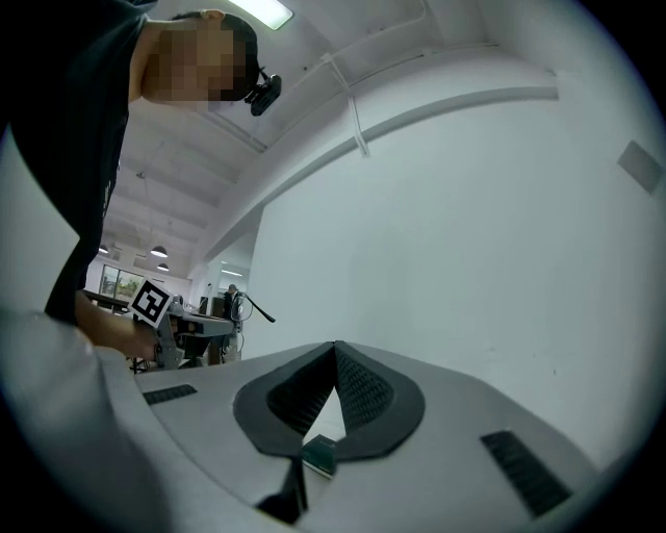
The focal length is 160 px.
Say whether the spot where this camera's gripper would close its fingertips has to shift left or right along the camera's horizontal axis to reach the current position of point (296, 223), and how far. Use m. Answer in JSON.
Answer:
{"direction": "left", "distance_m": 0.239}

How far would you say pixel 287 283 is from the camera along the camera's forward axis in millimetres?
835

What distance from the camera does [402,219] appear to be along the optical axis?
0.53 meters

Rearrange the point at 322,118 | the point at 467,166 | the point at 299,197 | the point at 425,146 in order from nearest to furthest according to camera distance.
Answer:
1. the point at 467,166
2. the point at 425,146
3. the point at 299,197
4. the point at 322,118

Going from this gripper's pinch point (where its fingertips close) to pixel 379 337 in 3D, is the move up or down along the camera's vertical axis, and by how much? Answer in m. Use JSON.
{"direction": "down", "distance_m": 0.186}

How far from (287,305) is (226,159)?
3146 mm

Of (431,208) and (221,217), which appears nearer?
(431,208)

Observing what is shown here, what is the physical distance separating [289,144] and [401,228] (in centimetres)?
174.4

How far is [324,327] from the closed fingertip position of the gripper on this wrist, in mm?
550

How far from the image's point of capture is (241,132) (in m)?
1.63

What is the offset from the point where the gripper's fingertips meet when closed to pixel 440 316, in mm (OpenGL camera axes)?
(303, -96, -276)

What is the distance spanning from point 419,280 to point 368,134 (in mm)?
841

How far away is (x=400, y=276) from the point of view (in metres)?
0.49

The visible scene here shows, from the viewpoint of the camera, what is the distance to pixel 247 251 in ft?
13.45

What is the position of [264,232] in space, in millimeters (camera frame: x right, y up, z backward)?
(-575, 256, -1202)

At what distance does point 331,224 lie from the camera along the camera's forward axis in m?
0.75

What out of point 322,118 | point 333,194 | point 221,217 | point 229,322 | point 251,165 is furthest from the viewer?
point 221,217

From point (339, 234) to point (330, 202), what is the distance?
225 millimetres

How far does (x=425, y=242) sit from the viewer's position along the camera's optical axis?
0.47 metres

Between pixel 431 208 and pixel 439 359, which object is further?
pixel 431 208

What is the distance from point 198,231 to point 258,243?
190.79 inches

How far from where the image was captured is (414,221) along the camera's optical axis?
50.3cm

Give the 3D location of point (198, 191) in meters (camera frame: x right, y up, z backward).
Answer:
(-3.345, 1.784, -2.899)

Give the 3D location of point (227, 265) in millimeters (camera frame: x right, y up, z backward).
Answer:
(-3234, -55, -4162)

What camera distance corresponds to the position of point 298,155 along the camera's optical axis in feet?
4.09

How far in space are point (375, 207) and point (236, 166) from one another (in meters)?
3.18

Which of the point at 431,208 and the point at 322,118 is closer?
the point at 431,208
